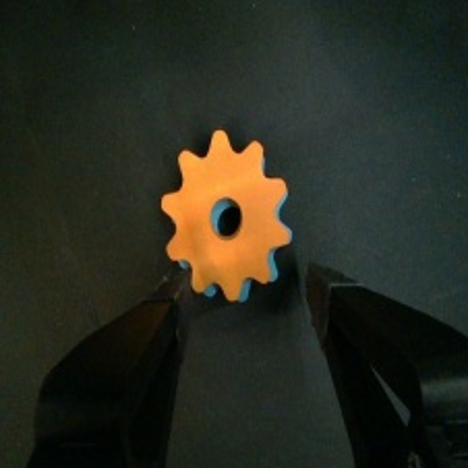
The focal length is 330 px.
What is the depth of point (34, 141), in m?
0.14
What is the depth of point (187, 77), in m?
0.15
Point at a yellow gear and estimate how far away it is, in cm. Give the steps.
Position in the image: (216, 185)
Opposite edges: (174, 220), (279, 210)
Span in the image = sqrt((279 - 174)**2 + (220 - 210)**2) = 105 px
True span ~ 4.4 cm
Distance = focal length * true span / span in the image = 330 * 4.4 / 105 = 13.8 cm
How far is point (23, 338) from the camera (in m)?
0.15
